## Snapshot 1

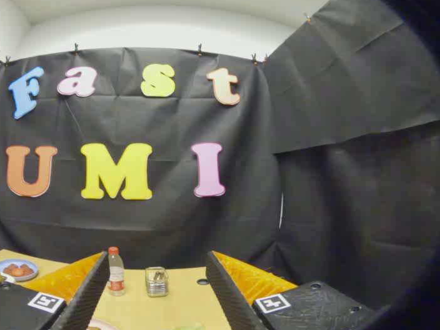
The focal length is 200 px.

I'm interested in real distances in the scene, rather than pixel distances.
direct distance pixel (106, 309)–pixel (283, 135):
121.4cm
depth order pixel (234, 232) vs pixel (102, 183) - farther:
pixel (234, 232)
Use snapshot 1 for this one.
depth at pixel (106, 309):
38.9cm
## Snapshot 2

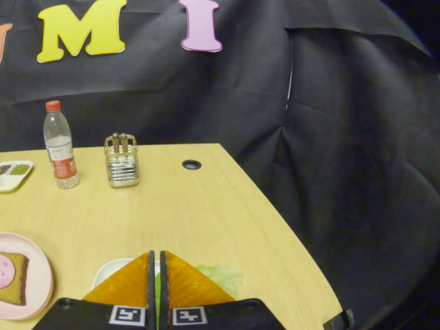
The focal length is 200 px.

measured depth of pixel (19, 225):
22.9cm
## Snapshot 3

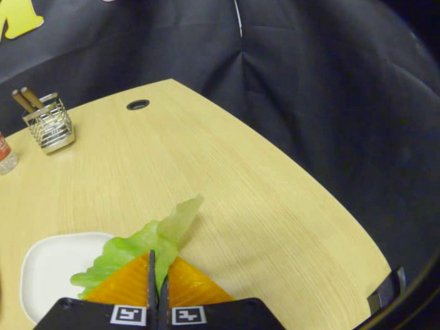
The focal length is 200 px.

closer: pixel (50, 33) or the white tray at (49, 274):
the white tray at (49, 274)
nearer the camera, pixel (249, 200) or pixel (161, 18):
pixel (249, 200)
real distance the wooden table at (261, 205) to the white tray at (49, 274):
25.2cm
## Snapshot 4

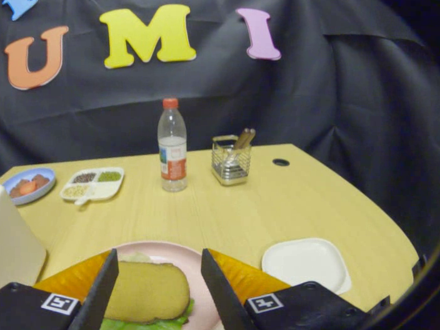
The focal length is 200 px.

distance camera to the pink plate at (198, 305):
19.0cm
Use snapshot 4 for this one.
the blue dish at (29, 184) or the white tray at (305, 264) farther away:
the blue dish
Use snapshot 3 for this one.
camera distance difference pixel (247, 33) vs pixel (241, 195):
37.9cm
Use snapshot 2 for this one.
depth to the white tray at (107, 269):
22.8cm
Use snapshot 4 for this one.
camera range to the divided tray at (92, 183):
43.4cm
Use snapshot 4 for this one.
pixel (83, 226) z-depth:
31.1cm
